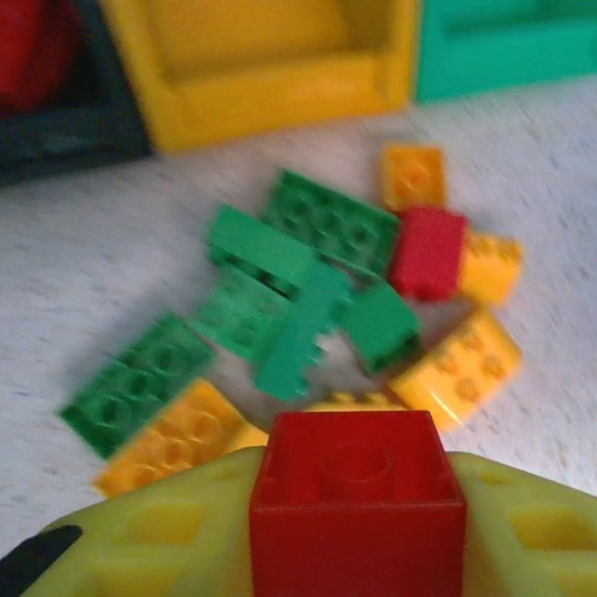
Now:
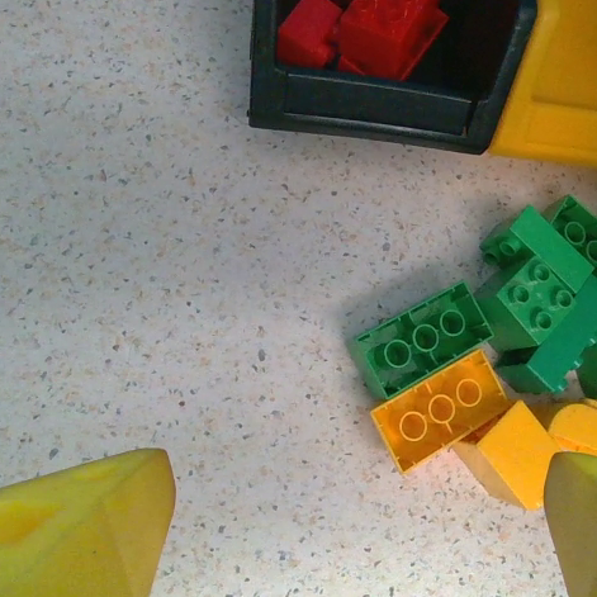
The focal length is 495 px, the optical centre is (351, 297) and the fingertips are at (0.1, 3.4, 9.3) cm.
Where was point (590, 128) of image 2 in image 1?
[269, 88]
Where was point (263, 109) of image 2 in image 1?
out of view
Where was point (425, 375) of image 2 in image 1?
[147, 423]
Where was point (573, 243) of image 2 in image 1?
[298, 223]
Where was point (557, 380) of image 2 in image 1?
[289, 387]
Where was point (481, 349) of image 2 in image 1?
[203, 378]
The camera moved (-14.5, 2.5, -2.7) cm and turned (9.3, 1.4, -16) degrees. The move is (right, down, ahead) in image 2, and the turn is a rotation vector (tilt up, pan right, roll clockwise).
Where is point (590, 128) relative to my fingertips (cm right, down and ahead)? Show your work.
In image 1: (269, 88)
Lens distortion: small
Without the rotation = (269, 88) rotated by (-9.3, -1.4, 16) degrees = (308, 161)
Parallax in x = 308 − 590 = -282 px
Pixels from centre = 308 − 351 = -43 px
Depth = (focal length × move right − pixels from centre × move ahead) ÷ parallax = (495 × (-14.5) − (-43) × (-2.7)) ÷ (-282) = (-7177.5 − 116.1) ÷ (-282) = -7293.6 ÷ (-282) = 25.9 cm
Right of the camera = (x − centre x) × depth ÷ focal length = (590 − 351) × 25.9 ÷ 495 = 12.5 cm
Down from the camera = (y − centre y) × depth ÷ focal length = (128 − 297) × 25.9 ÷ 495 = -8.8 cm
Offset = (right, down, depth) − fingertips = (12.5, -8.8, 25.9) − (0.1, 3.4, 9.3) = (12.4, -12.2, 16.6) cm
Between the fingers? no
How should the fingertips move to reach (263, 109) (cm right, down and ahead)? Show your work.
In image 1: out of view, so can't triangulate
Depth by eye ≈ 22.0 cm
Right of the camera = (x − centre x) × depth ÷ focal length = (263 − 351) × 22.0 ÷ 495 = -3.9 cm
Down from the camera = (y − centre y) × depth ÷ focal length = (109 − 297) × 22.0 ÷ 495 = -8.4 cm
Offset = (right, down, depth) − fingertips = (-3.9, -8.4, 22.0) − (0.1, 3.4, 9.3) = (-4.0, -11.8, 12.7) cm
Between the fingers? no
